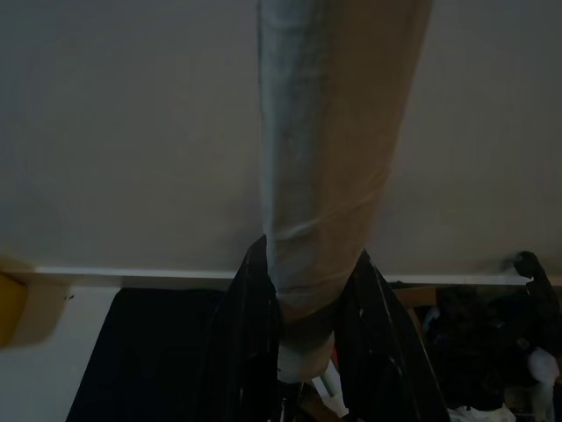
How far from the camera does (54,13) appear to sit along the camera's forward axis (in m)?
0.302

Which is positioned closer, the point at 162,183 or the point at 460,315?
the point at 162,183

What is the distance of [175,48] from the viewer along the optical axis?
0.316 meters

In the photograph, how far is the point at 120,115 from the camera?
38.1 centimetres

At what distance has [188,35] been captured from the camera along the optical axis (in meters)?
0.305

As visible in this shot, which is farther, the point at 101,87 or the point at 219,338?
the point at 101,87

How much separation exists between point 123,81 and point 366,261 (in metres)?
0.347

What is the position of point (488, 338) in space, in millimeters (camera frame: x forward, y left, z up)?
(521, -300, -191)

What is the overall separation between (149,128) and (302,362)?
0.358 metres

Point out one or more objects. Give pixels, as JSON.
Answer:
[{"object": "pale broom handle", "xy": [329, 158]}]

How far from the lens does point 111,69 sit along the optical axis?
33.9cm

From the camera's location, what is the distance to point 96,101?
1.214 feet

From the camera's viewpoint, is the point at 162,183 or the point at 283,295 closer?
the point at 283,295

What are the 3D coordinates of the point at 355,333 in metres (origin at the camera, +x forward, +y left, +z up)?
(0.069, -0.014, -0.024)

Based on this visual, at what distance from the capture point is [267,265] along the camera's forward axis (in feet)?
0.248

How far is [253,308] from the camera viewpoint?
0.220 feet

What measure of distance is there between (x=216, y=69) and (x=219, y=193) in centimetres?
17.4

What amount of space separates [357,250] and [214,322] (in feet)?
0.099
